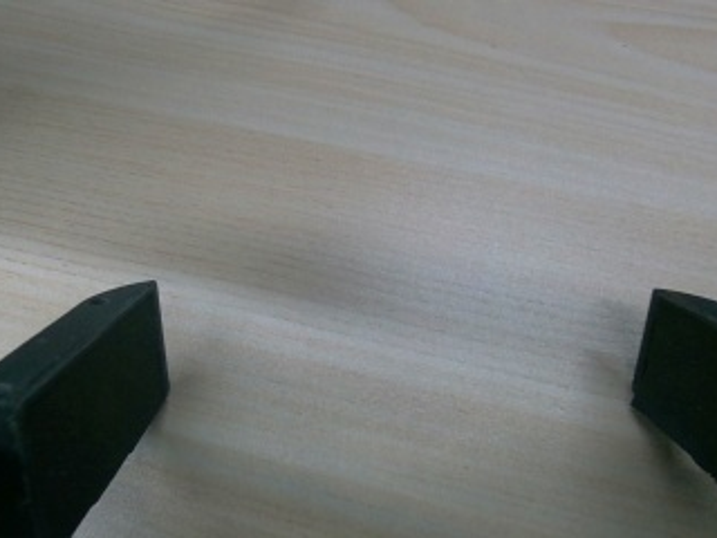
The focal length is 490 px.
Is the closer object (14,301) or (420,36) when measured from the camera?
(14,301)

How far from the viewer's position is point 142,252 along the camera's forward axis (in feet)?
0.43

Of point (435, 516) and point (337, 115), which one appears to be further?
point (337, 115)

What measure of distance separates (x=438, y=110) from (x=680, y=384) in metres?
0.11

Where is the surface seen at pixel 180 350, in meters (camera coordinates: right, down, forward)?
(-0.044, 0.020, 0.119)

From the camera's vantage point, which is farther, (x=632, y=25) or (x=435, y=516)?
(x=632, y=25)

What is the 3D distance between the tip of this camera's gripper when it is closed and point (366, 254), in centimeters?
2.2

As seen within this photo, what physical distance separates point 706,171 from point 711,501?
0.311ft

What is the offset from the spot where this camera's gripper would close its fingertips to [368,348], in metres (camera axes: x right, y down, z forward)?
(-0.005, 0.013, 0.007)

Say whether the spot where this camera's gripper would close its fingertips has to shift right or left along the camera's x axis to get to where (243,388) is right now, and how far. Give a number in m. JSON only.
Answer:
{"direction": "left", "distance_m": 0.035}

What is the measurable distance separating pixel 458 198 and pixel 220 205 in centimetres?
6.8

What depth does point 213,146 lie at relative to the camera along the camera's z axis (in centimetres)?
14.9

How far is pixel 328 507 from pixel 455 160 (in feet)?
0.33

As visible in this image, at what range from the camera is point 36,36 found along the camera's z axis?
17.2 centimetres

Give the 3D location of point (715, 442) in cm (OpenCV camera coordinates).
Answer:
(5.5, 2.7, 7.5)

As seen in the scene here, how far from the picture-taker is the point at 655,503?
0.10 metres

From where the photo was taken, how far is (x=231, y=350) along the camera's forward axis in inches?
4.66

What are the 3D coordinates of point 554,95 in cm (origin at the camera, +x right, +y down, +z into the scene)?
(6.5, -5.8, 16.2)

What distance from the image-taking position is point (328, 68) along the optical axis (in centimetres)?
16.6

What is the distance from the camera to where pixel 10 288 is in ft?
0.41

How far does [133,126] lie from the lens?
0.499 feet

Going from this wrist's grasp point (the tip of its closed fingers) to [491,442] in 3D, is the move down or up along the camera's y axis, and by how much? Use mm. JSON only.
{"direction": "down", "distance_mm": 33}

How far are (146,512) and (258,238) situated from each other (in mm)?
70

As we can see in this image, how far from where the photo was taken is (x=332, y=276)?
128 millimetres
